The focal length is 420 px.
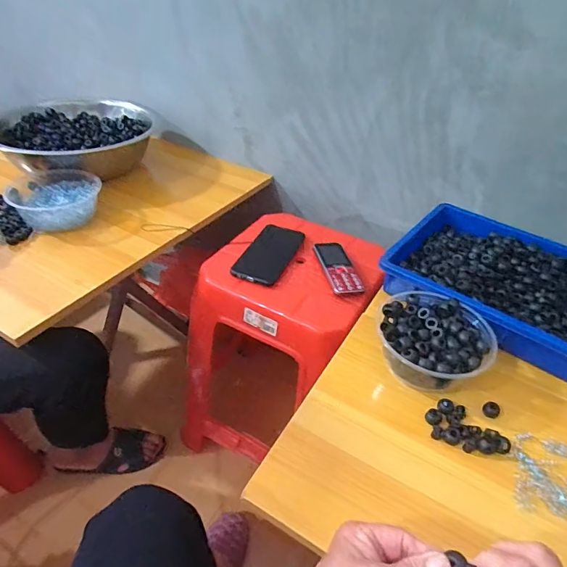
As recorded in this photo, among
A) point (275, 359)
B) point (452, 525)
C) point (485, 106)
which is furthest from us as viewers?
point (275, 359)

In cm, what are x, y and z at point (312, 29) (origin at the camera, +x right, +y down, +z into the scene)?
(5.1, -45.3, 74.8)

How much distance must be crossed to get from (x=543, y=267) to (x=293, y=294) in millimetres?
383

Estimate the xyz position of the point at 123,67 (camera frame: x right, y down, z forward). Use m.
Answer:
(-0.403, -0.545, 1.058)

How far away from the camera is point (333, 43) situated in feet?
2.439

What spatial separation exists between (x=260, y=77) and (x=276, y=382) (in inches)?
29.16

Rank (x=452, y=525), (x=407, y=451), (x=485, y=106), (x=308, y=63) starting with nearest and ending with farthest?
1. (x=452, y=525)
2. (x=407, y=451)
3. (x=485, y=106)
4. (x=308, y=63)

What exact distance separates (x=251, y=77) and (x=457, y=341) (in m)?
0.684

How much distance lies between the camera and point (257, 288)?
0.680m

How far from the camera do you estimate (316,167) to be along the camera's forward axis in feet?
2.887

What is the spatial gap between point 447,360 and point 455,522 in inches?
6.06

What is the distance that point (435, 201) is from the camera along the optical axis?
761 mm

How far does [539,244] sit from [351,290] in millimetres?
314

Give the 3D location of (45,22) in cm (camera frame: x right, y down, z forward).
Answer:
(-68.1, -74.8, 120.1)

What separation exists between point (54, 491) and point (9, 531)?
94mm

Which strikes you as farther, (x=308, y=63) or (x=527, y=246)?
(x=308, y=63)

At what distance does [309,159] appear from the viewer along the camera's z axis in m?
0.879

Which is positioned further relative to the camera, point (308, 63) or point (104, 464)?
point (104, 464)

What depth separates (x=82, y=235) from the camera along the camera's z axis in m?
0.708

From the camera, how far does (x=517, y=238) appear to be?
2.251 feet

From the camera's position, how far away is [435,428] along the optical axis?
1.485ft

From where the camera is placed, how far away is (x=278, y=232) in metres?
0.802

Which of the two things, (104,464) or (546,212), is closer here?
(546,212)
